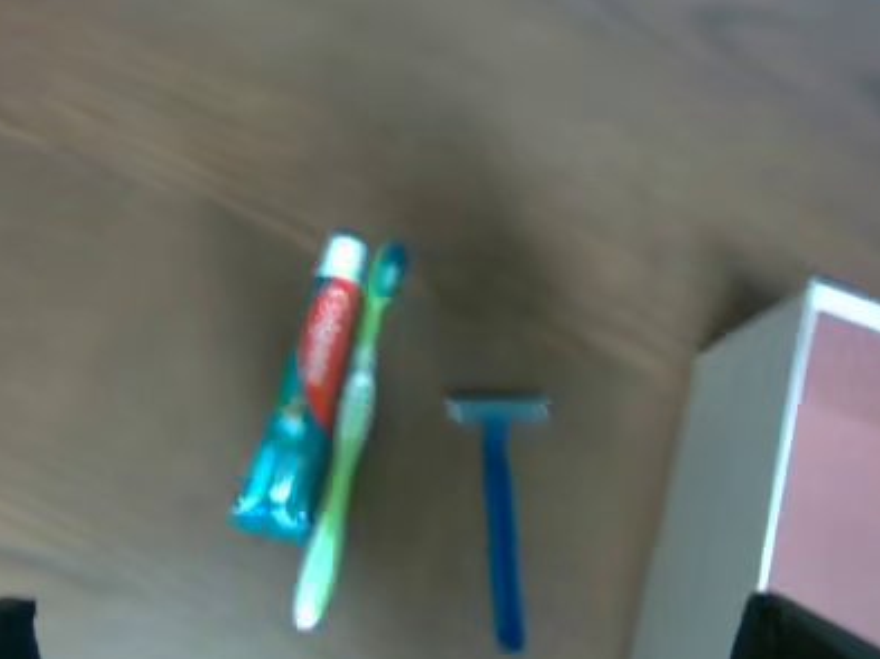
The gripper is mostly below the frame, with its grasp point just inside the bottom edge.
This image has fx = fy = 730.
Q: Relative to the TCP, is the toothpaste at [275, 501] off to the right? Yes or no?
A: No.
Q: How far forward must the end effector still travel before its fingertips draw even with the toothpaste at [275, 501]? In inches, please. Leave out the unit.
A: 7.6
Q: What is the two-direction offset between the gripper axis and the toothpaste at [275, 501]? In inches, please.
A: left by 1.7 / down by 4.6
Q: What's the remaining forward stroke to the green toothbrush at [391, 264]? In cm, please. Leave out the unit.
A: 28.5
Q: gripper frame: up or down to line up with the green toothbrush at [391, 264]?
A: down
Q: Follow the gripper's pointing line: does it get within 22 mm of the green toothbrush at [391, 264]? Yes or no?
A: No.
